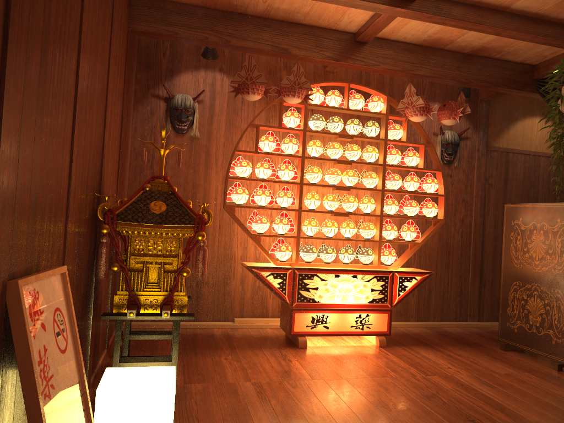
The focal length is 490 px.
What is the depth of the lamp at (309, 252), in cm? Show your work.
Edge pixels: (308, 244), (308, 262)
Real size: about 15.5 cm
Size in pixels = 262 - 244 = 18 px
Depth = focal length * real size / size in pixels = 490 * 15.5 / 18 = 421.9 cm
